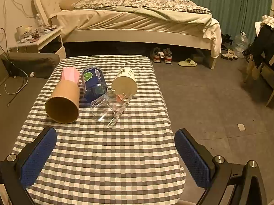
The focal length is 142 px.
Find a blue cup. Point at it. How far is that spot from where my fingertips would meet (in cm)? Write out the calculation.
Where the fingertips would meet: at (117, 126), depth ≈ 12.9 cm
Blue cup: at (93, 82), depth ≈ 37.0 cm
Ahead = object depth - fingertip depth = 37.0 - 12.9 = 24.1 cm
Right of the fingertips ≈ -6.0 cm
Down from the fingertips ≈ -4.9 cm
Total distance = √(ahead² + right² + down²) = √(24.1² + (-6.0)² + (-4.9)²) = 25.3 cm
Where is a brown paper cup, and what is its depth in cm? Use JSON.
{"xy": [63, 103], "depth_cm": 37.7}
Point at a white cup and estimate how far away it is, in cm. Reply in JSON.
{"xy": [125, 82], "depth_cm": 38.4}
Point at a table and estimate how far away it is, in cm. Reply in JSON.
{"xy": [98, 163], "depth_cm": 26.2}
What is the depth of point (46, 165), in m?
0.249
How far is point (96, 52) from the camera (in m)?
1.740
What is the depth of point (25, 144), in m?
0.284
